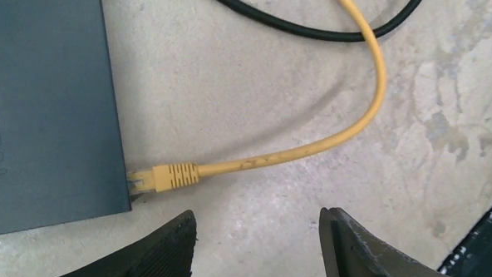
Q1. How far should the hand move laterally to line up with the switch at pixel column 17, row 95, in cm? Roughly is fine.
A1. It comes to 10 cm left.

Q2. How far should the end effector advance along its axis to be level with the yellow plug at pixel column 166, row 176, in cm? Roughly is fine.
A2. Around 3 cm forward.

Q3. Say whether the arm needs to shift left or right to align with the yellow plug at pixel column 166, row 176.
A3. Going by the photo, left.

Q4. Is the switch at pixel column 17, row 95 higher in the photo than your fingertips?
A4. Yes.

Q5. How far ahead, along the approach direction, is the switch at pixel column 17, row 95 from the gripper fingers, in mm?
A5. Roughly 34 mm ahead of the tips.

